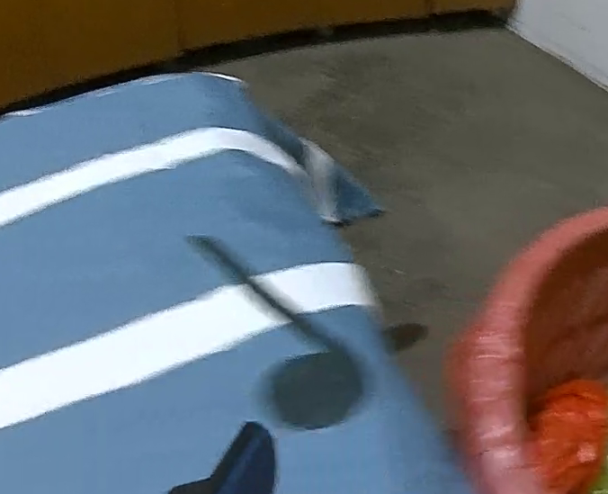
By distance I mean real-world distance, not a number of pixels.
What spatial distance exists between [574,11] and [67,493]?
180.6 centimetres

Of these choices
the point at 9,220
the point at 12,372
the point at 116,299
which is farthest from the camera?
the point at 9,220

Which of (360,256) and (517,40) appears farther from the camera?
(517,40)

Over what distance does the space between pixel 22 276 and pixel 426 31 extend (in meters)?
1.753

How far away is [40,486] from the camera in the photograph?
16.6 centimetres

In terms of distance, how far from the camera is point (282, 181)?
11.63 inches

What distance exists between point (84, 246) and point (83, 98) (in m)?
0.170

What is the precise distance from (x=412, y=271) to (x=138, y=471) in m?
0.798

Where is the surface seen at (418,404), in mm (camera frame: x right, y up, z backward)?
(39, -56, -187)

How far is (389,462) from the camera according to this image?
0.163 meters

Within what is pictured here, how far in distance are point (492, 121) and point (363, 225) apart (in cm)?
52.2

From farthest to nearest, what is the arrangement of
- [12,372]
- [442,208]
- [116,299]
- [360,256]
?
[442,208], [360,256], [116,299], [12,372]

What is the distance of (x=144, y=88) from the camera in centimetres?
37.7

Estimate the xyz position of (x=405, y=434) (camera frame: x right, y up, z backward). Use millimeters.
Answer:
(32, -61, -172)

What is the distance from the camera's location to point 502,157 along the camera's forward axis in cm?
118.2

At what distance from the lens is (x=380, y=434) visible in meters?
0.171

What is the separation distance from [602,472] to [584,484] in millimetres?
11

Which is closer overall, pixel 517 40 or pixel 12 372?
pixel 12 372

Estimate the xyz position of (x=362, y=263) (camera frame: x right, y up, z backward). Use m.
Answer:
(0.100, -0.028, -0.953)

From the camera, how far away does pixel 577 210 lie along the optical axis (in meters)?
1.035

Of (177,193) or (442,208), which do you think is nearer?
(177,193)

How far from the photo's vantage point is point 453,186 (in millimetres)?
1105

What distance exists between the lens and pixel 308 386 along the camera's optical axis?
187 mm
